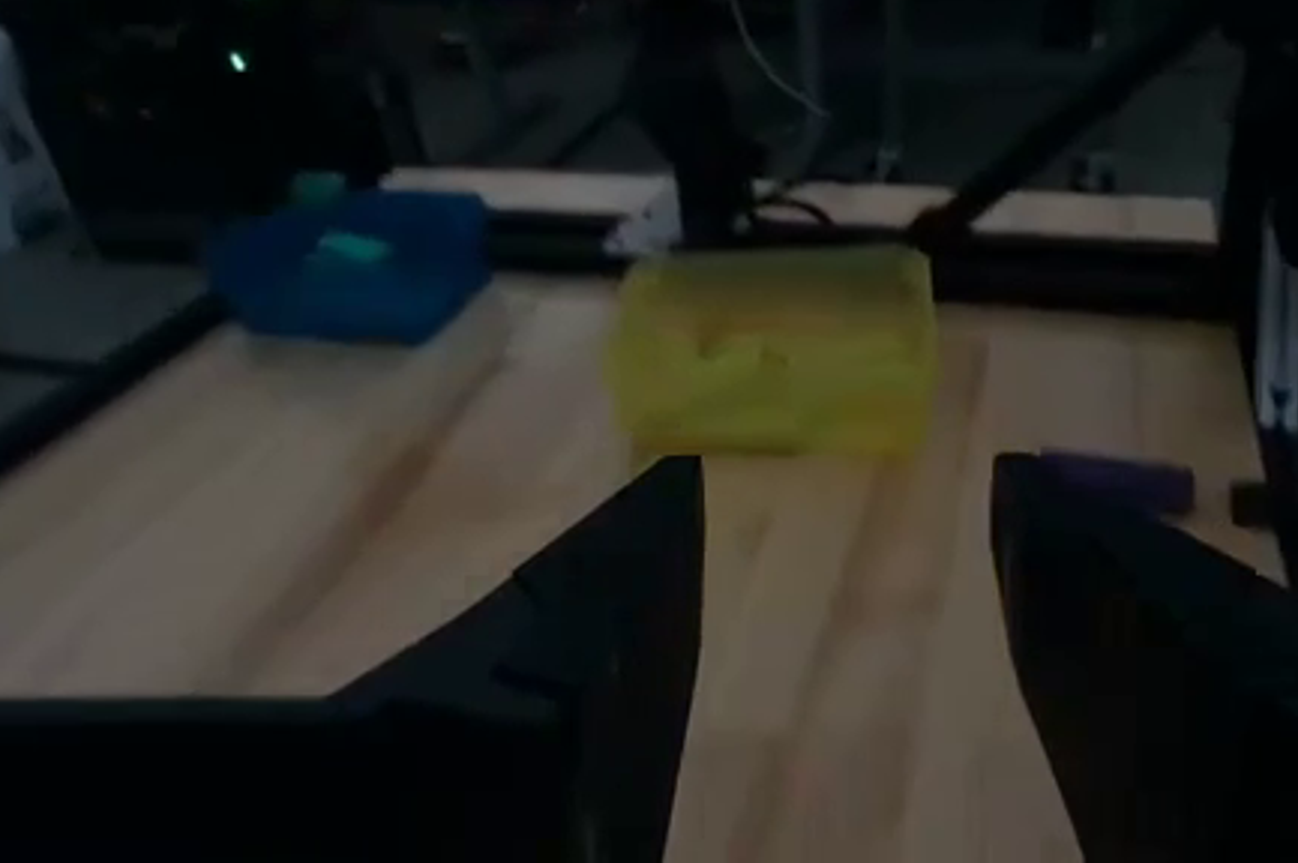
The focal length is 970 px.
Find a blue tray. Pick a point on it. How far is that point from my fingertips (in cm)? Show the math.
Where the fingertips would meet: pixel (848, 502), depth ≈ 11.0 cm
Blue tray: pixel (304, 295), depth ≈ 69.6 cm
Forward = object depth − fingertip depth = 69.6 − 11.0 = 58.6 cm
Right of the fingertips ≈ -33.7 cm
Down from the fingertips ≈ -4.6 cm
Total distance = √(forward² + right² + down²) = √(58.6² + (-33.7)² + (-4.6)²) = 67.8 cm
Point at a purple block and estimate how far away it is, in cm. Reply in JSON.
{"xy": [1155, 486], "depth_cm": 48.6}
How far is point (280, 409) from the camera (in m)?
0.64
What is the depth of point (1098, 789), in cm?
8.0
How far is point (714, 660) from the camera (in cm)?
43.2
